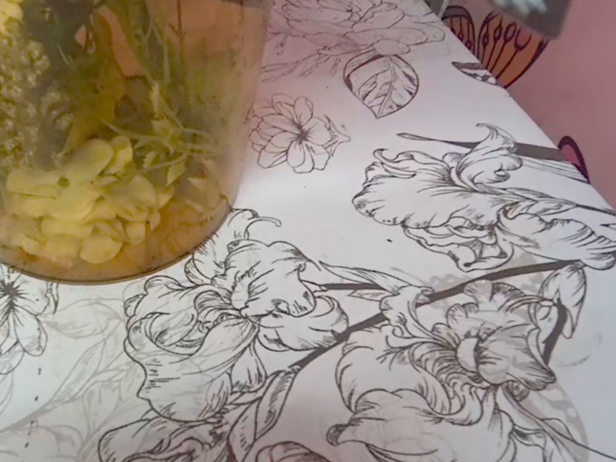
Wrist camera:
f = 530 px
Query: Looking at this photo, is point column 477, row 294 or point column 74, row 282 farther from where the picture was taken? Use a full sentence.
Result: Comparing point column 477, row 294 with point column 74, row 282, the object at greater depth is point column 477, row 294.
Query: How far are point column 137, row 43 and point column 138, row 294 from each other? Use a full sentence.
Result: The segment joining point column 137, row 43 and point column 138, row 294 has a length of 0.104 meters.
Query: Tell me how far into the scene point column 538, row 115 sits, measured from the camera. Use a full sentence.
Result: Point column 538, row 115 has a depth from the camera of 0.413 meters.
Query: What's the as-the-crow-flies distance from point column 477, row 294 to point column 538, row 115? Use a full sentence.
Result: A string stretched from point column 477, row 294 to point column 538, row 115 would measure 0.200 meters.
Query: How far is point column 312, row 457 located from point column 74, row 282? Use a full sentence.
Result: The direct distance between point column 312, row 457 and point column 74, row 282 works out to 0.118 meters.
